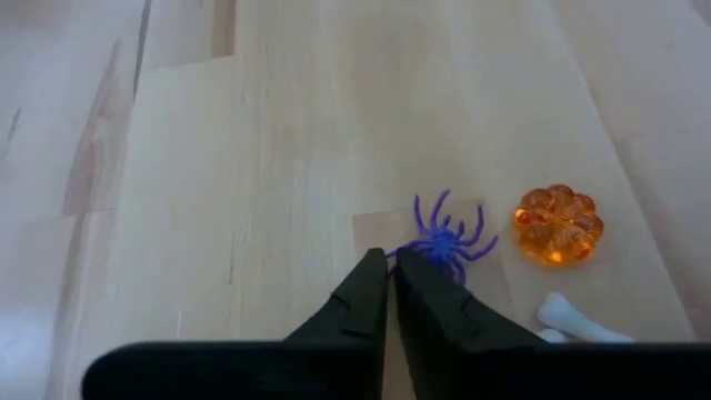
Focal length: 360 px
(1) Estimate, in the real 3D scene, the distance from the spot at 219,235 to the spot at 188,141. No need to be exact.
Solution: 4 cm
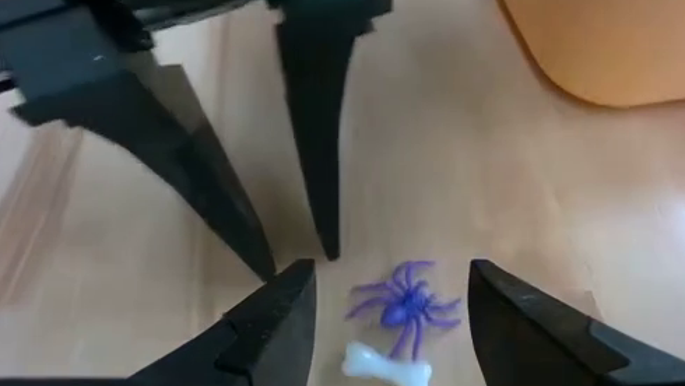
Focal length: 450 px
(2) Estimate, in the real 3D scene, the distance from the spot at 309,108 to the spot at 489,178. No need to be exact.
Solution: 8 cm
